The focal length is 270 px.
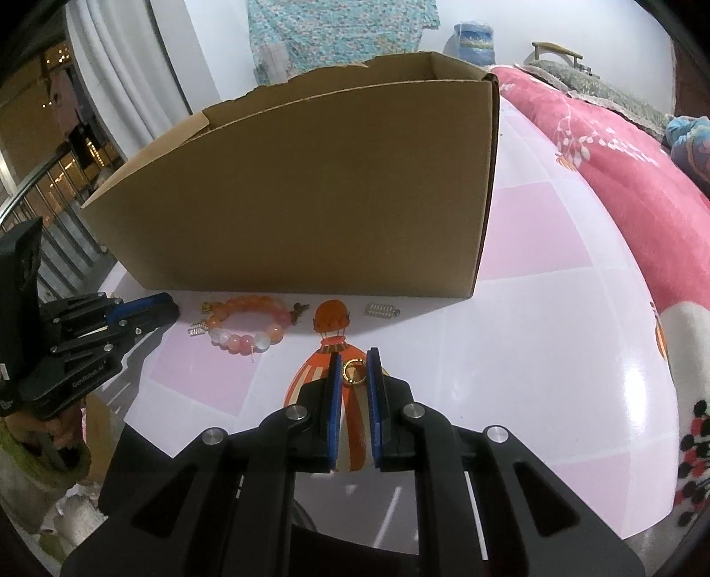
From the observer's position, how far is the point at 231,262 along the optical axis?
0.151 metres

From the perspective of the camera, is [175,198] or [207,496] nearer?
[207,496]

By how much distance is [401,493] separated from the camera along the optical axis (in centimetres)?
8.9

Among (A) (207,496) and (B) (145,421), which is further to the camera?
(B) (145,421)

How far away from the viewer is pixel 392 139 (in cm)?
7.7

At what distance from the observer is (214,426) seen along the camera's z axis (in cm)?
12.4

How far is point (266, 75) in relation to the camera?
1.421 meters

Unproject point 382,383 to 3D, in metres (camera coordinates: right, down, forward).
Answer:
(0.010, 0.031, 0.091)

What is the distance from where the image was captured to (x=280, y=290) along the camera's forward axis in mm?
169

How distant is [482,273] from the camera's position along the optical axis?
144mm

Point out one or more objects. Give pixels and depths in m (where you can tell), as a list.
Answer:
- pink quilt [621, 156]
- small silver clasp [380, 311]: 0.146 m
- tall open cardboard box [311, 191]: 0.100 m

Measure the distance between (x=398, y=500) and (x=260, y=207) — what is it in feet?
0.456

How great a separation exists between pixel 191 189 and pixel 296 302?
9.0cm

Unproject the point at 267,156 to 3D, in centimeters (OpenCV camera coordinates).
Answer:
(-3.2, -5.1, 8.8)

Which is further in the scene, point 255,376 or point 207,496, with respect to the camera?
point 255,376

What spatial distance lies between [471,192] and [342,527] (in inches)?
5.63

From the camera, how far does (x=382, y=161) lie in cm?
8.4
